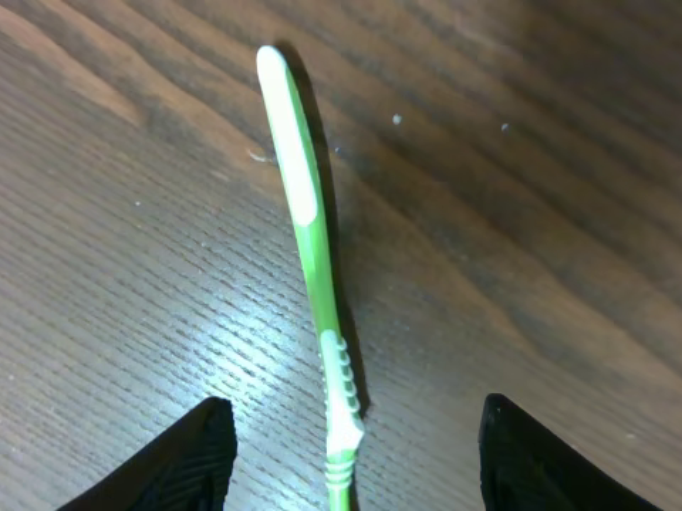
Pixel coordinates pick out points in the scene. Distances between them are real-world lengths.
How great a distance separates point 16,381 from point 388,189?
0.14 metres

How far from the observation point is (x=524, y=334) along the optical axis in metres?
0.14

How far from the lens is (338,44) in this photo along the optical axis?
0.14 metres

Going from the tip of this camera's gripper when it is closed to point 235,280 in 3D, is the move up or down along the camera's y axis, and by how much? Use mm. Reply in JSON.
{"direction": "up", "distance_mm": 26}

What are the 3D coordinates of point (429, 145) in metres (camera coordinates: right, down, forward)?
(0.027, -0.033, 0.138)

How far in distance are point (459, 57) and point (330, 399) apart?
0.362ft

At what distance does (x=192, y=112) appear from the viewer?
5.64 inches

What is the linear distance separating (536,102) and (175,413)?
15.1cm

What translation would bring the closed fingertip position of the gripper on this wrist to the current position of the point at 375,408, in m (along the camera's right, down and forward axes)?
(0.012, 0.015, 0.054)

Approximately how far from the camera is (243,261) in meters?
0.15

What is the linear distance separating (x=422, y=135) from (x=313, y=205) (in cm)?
3.9

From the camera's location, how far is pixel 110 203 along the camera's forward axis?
0.15m

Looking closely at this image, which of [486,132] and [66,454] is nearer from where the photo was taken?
[486,132]

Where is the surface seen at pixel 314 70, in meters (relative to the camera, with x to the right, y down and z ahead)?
(-0.008, -0.056, 0.139)

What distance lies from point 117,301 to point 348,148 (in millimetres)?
91

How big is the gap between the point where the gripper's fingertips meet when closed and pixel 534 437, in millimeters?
38

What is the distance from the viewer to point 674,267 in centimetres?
13.7

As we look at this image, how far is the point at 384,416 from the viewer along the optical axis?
0.490ft

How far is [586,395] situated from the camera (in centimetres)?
14.3

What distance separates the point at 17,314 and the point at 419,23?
0.16m

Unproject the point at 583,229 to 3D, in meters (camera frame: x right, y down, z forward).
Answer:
(0.073, -0.008, 0.137)

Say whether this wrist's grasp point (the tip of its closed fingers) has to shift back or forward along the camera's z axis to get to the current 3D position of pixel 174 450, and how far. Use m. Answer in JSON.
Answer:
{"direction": "back", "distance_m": 0.023}

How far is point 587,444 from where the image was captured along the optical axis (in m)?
0.14

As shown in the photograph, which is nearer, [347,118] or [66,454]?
[347,118]
